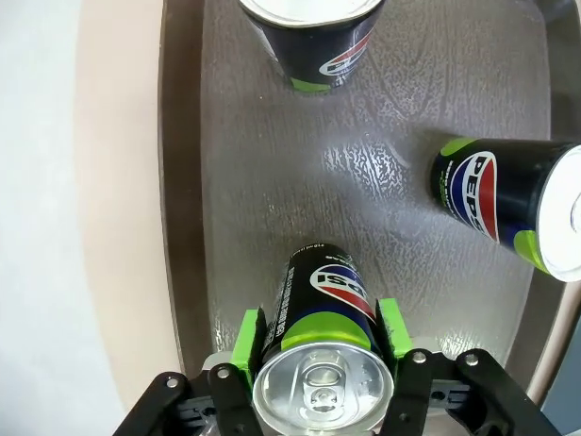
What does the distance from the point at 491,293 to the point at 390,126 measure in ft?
0.48

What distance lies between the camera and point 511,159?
0.380 ft

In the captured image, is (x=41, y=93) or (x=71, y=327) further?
(x=71, y=327)

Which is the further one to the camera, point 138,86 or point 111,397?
point 111,397

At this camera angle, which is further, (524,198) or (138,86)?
(138,86)

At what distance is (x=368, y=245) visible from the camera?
221 mm

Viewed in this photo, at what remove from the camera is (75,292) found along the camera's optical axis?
25.6cm

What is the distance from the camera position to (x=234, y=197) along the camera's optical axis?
220 mm

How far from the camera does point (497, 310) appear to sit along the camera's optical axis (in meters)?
0.23

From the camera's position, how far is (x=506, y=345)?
23.3cm

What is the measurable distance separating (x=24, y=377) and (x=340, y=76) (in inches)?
18.73

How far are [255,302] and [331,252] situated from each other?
71 millimetres

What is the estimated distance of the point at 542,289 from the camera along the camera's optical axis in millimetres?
212

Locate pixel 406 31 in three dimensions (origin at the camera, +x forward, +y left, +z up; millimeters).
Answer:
(187, -73, 119)

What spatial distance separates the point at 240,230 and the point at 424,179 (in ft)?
0.41

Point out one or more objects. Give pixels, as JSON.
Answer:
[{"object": "dark drink can", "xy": [323, 296]}]

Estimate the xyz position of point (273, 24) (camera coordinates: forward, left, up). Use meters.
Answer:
(0.089, 0.005, 0.057)

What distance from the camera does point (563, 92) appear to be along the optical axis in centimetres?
18.0
